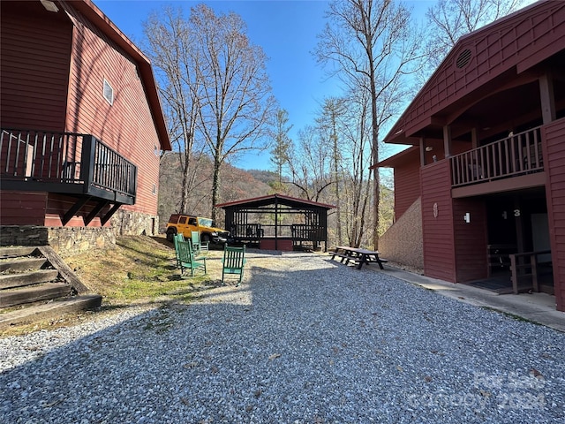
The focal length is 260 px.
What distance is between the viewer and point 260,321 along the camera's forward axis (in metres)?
4.02

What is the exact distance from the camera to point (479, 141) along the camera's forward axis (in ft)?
26.2

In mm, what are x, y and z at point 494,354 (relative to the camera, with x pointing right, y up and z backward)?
(2603, -1748, -3131)

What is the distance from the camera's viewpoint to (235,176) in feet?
86.9

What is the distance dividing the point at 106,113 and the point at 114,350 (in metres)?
8.23

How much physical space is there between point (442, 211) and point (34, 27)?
11881 mm

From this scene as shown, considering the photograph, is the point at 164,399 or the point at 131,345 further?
the point at 131,345

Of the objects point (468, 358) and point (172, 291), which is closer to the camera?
point (468, 358)

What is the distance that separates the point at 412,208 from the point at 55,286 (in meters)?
10.6

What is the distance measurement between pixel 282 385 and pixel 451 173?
7474 millimetres

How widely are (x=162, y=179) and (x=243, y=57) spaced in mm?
14789

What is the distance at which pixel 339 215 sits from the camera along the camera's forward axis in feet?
78.3

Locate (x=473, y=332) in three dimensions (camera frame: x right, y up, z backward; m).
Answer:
(2.81, -1.77, -3.75)

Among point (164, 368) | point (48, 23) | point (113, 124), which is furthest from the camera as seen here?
point (113, 124)

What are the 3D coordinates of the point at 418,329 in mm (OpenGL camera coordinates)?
(2045, -1767, -3828)

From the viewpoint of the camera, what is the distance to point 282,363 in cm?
284

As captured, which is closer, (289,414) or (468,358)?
(289,414)

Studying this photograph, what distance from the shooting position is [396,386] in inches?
98.0

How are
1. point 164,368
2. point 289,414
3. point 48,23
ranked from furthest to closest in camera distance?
point 48,23 > point 164,368 > point 289,414

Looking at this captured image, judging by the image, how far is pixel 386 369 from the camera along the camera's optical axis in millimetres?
2771

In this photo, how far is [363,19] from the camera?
14.0 meters

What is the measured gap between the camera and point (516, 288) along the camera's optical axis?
19.2 feet

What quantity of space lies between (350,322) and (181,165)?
19.9m
